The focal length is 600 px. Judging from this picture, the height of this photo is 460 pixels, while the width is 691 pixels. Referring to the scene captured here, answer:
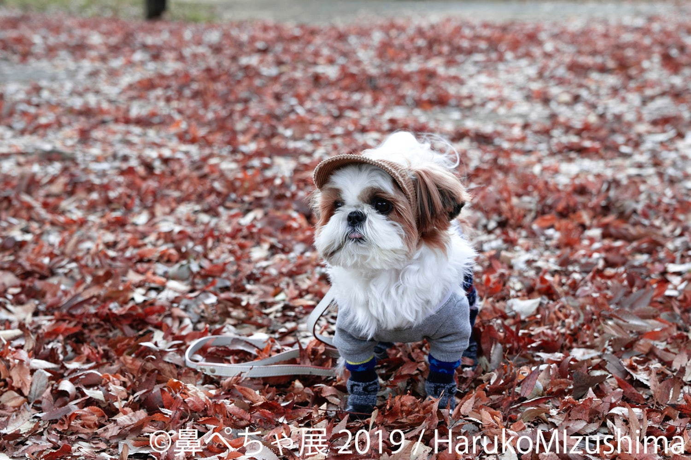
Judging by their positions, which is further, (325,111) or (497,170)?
(325,111)

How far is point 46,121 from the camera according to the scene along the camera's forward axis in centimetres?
831

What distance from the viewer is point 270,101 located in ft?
29.7

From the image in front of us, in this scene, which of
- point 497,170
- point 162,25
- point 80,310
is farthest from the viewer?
point 162,25

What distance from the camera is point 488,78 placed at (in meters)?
10.3

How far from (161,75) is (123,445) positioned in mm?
8682

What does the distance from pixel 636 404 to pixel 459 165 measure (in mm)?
1574

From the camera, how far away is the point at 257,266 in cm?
476

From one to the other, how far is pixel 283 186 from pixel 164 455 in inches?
144

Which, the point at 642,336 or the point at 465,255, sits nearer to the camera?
the point at 465,255

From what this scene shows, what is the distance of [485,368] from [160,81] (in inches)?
334

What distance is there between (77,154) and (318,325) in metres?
4.56

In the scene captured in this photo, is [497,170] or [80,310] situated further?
[497,170]

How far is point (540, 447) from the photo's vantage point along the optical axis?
9.36 ft

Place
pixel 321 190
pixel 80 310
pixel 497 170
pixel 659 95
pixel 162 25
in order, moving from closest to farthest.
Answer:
pixel 321 190 → pixel 80 310 → pixel 497 170 → pixel 659 95 → pixel 162 25

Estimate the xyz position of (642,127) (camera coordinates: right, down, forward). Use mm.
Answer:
(3769, -1302, 7590)

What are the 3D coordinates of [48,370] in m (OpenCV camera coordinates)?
(-1.72, 0.81, 3.46)

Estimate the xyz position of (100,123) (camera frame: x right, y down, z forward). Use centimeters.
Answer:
(-342, -149, 836)

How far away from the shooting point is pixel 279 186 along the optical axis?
612 cm

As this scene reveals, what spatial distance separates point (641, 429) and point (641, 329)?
3.22ft

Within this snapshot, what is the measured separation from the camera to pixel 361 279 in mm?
2879

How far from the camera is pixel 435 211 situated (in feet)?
8.88

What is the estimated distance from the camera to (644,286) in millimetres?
4125
